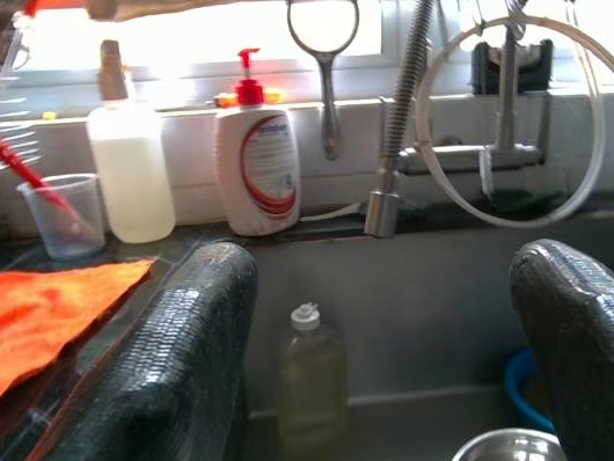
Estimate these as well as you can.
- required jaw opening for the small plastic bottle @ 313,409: 7.2 cm
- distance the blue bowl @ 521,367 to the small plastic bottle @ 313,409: 25.3 cm
